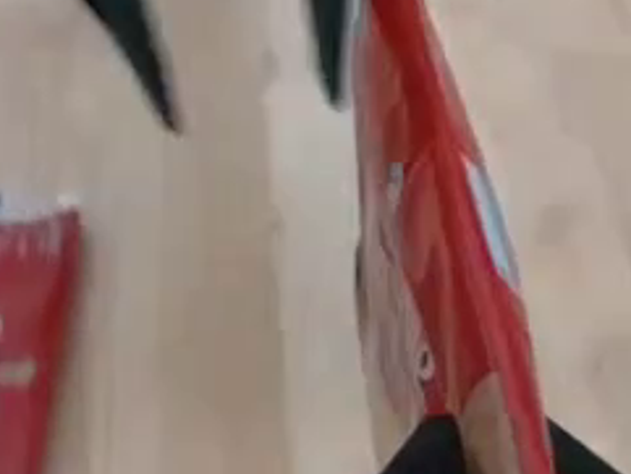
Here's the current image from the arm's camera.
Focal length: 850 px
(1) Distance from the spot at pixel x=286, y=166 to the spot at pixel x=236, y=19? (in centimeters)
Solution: 10.9 cm.
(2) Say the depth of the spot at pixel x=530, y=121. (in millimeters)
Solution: 382 mm.
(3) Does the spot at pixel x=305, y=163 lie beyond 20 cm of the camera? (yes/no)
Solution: Yes.
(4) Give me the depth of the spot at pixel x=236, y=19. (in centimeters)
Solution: 44.5 cm.
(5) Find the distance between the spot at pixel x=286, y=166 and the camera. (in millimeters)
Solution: 375 mm.
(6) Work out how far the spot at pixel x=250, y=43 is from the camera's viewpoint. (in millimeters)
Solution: 433 mm.
